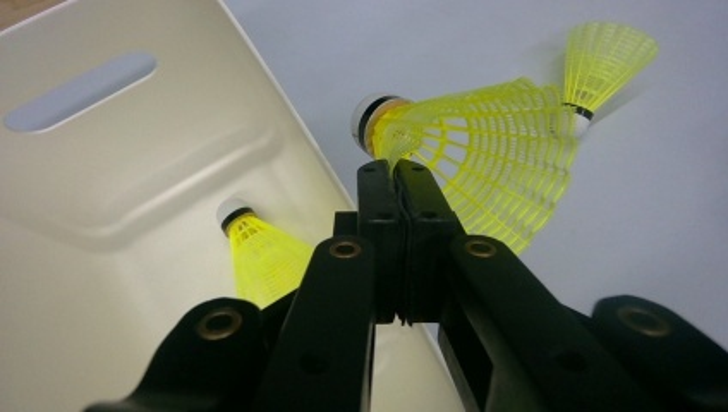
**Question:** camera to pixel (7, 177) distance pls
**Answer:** ~25.0 centimetres

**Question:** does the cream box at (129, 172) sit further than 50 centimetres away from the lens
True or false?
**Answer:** false

